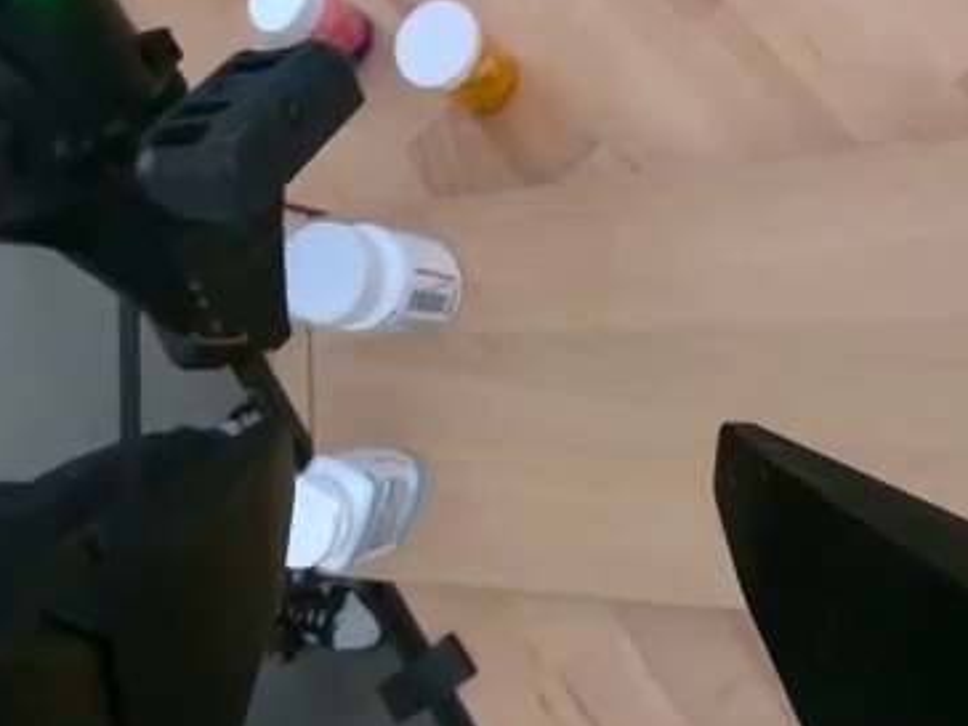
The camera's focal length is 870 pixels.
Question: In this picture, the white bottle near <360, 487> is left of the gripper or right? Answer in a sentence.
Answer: From the hand's current position, the white bottle near <360, 487> is to the left.

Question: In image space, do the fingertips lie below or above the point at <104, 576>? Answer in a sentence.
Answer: The fingertips appear above the point at <104, 576> in the image.

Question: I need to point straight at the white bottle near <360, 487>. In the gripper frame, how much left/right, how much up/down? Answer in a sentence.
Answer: The in-plane displacement from the gripper axis to the white bottle near <360, 487> amounts to 1.7 inches to the left and 6.1 inches down.

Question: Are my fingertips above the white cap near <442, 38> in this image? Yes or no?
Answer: No.

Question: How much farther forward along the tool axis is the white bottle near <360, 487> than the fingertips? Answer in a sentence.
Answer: Counting only the direction the gripper points, the white bottle near <360, 487> is ahead of the jaw tips by 9.4 inches.

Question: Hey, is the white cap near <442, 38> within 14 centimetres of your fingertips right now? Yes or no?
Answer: No

